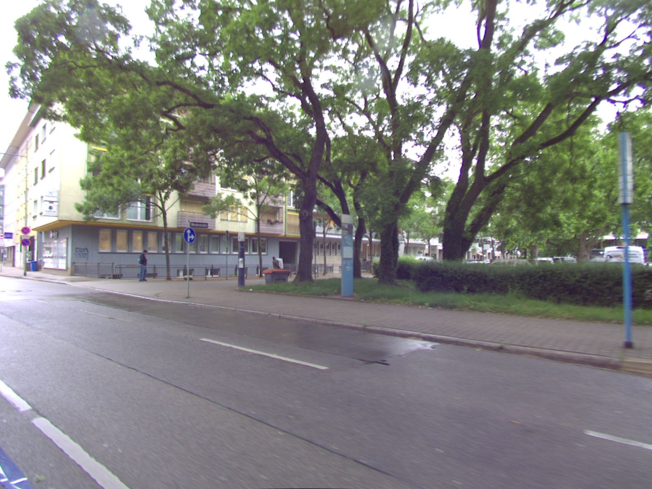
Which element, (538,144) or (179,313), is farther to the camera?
(538,144)

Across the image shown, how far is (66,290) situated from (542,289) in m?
19.3

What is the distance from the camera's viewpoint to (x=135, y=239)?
32.5 m

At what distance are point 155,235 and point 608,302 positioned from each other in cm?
3163

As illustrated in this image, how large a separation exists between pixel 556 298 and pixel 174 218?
1169 inches

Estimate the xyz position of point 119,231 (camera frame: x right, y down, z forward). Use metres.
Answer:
(-16.36, -0.99, 31.42)

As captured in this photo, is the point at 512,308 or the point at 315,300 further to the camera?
the point at 315,300

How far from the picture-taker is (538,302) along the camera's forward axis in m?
10.9

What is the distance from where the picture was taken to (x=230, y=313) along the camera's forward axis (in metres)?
11.8

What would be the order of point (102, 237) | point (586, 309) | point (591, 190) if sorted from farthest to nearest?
1. point (102, 237)
2. point (591, 190)
3. point (586, 309)

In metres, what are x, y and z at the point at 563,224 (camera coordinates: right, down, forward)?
(10.95, -0.88, 19.27)

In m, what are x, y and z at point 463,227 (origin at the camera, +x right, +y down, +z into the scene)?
(6.32, -0.76, 19.04)

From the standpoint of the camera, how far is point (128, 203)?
2541 centimetres

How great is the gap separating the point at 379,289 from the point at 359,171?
354 inches

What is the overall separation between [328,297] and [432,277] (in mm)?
3788

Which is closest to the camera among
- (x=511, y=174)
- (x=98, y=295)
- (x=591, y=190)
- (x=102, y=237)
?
(x=98, y=295)

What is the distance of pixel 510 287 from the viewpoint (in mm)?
12945

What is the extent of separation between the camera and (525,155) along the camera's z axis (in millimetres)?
17007

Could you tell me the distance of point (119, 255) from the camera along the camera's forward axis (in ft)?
103

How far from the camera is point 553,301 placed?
11467 millimetres

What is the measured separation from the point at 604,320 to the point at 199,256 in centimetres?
3329

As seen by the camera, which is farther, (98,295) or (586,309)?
(98,295)

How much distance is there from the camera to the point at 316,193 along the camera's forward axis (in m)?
17.8
